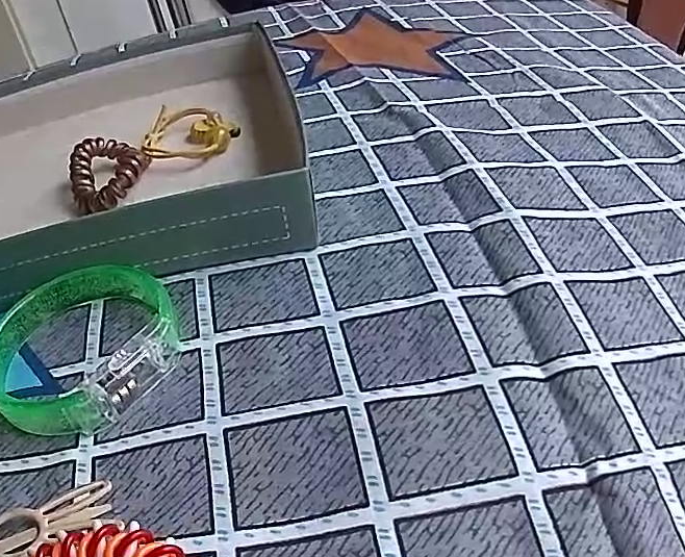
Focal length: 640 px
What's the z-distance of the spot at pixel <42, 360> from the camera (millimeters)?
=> approx. 222 millimeters
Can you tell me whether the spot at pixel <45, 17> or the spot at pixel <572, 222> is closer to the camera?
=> the spot at pixel <572, 222>
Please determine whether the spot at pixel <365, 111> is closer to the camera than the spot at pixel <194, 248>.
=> no
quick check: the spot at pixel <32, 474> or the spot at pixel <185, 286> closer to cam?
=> the spot at pixel <32, 474>
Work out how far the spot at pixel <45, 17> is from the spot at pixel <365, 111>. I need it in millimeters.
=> approx. 1089 millimeters
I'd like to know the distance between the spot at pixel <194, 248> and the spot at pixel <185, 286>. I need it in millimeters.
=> approx. 16 millimeters
